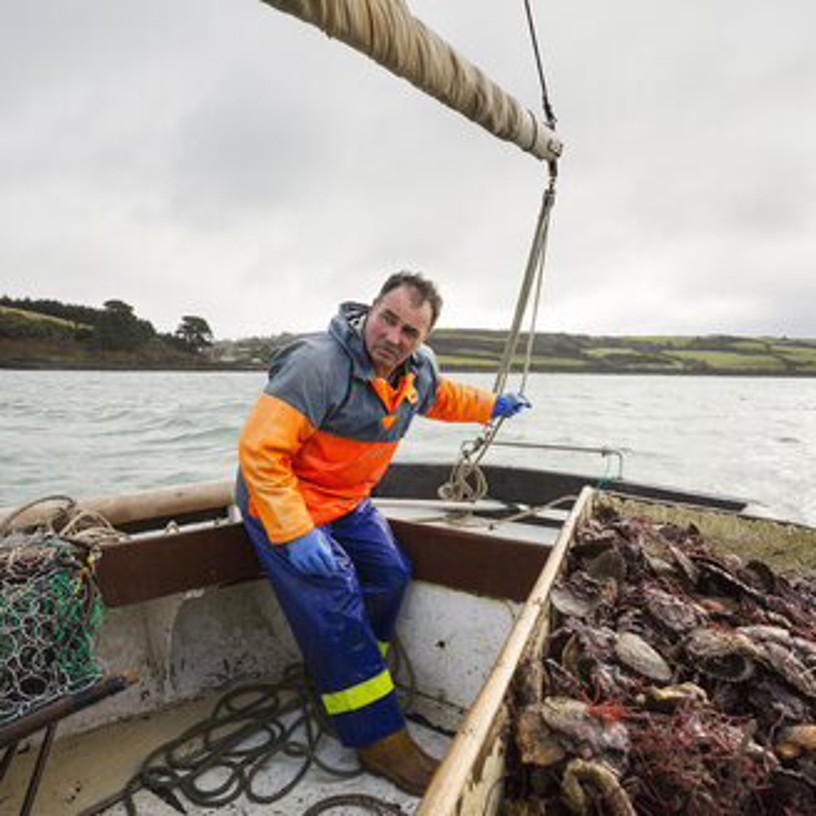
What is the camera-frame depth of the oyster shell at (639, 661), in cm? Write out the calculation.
Edges: (614, 635), (671, 680)
True size parallel to the image plane ≈ 24.2 cm
Apparent size = √((671 - 614)² + (680 - 635)²) = 73 px
Focal length ≈ 480 px
Depth = focal length × true size / apparent size = 480 × 24.2 / 73 = 159.1 cm
